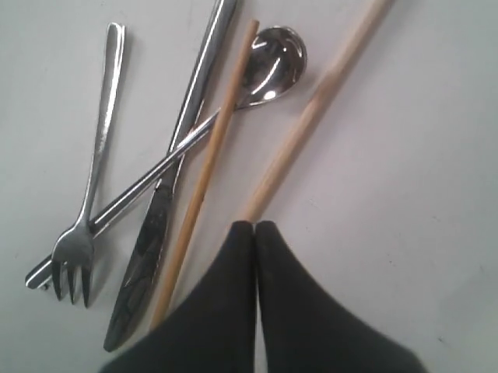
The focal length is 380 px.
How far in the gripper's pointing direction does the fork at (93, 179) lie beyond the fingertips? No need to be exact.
10 cm
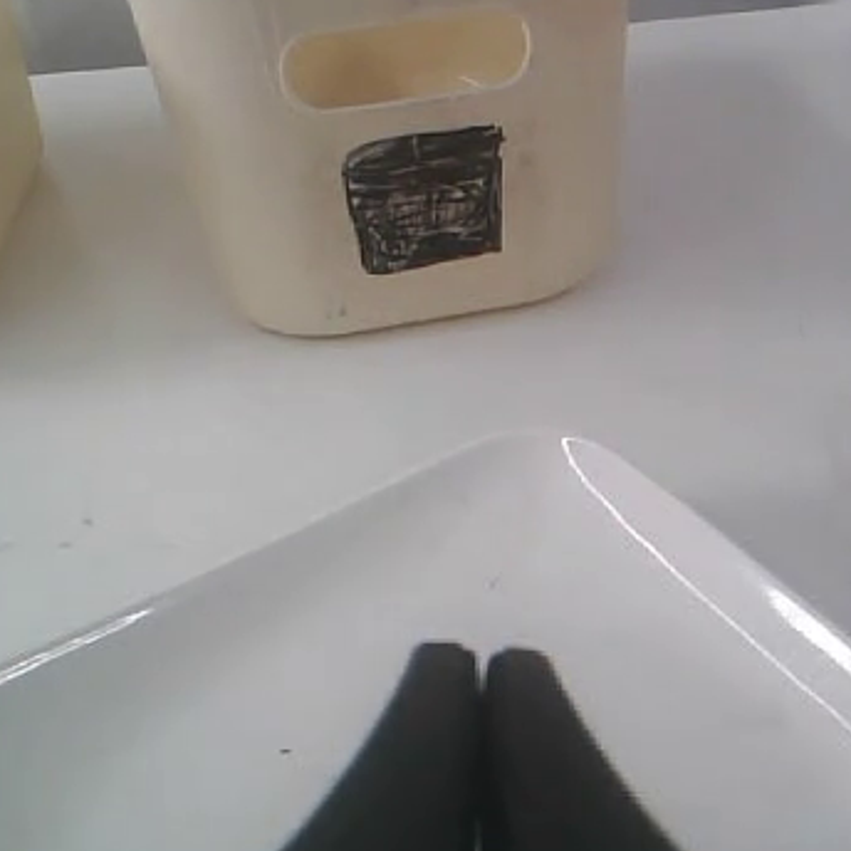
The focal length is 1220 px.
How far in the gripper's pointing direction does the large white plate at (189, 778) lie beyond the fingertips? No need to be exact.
16 cm
